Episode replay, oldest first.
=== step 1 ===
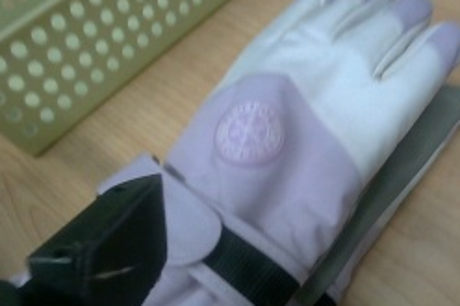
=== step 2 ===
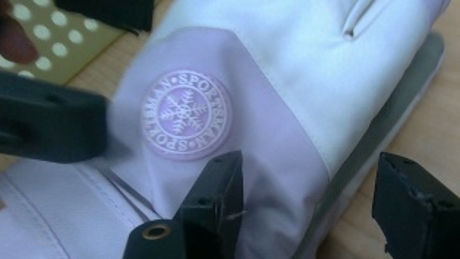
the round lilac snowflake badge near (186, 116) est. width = 2.4 cm
